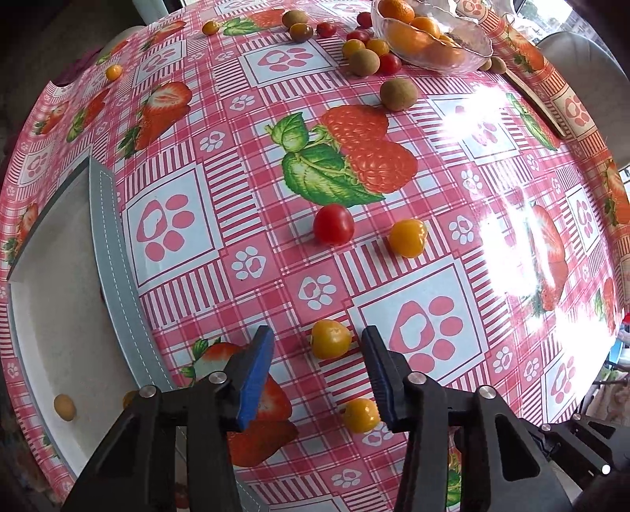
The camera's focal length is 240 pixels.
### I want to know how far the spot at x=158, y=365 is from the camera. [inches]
4.5 inches.

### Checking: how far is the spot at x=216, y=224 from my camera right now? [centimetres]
13.5 centimetres.

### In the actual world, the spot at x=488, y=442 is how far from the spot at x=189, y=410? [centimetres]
8.8 centimetres.

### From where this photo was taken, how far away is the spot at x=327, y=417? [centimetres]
12.1 centimetres.

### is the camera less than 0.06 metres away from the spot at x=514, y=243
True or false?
False.

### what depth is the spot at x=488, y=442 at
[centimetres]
4.2 centimetres.

